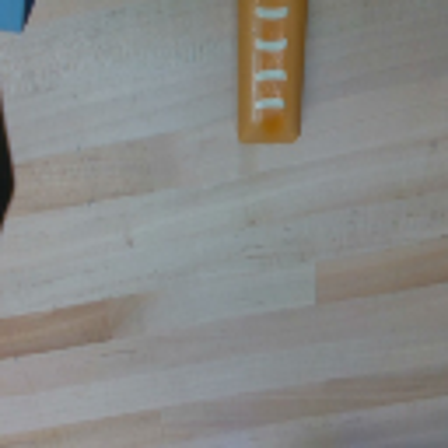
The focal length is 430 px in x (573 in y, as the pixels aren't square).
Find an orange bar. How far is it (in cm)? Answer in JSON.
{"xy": [271, 33], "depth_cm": 31.8}
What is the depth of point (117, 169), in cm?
36.5
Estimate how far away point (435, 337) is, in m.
0.417
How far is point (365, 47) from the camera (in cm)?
33.0
